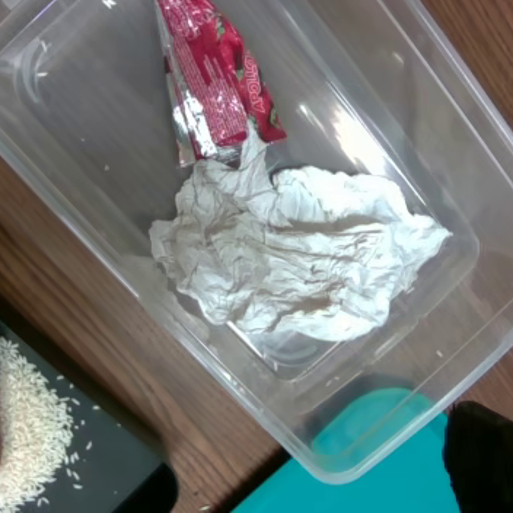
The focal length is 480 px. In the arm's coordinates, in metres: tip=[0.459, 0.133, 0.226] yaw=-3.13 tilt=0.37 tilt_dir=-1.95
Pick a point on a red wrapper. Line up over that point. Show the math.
Red wrapper: at (217, 91)
Where the gripper would land: (174, 273)
Error right in the picture: about 0.025 m
Error up in the picture: about 0.106 m
Picture right, in the arm's axes = (cos(yaw), sin(yaw)) = (cos(-3.13), sin(-3.13)) = (-1.000, -0.012)
Picture up, in the arm's axes = (-sin(yaw), cos(yaw)) = (0.012, -1.000)
Move = error right * picture right + error up * picture up = 0.025 * (-1.000, -0.012) + 0.106 * (0.012, -1.000) = (-0.024, -0.106) m
New position = tip + move = (0.459, 0.133) + (-0.024, -0.106) = (0.435, 0.027) m
Distance to move = sqrt((-0.024)^2 + (-0.106)^2) = 0.109 m
Lined up to begin with (within 0.02 m)? 0.109 >= 0.02, so no
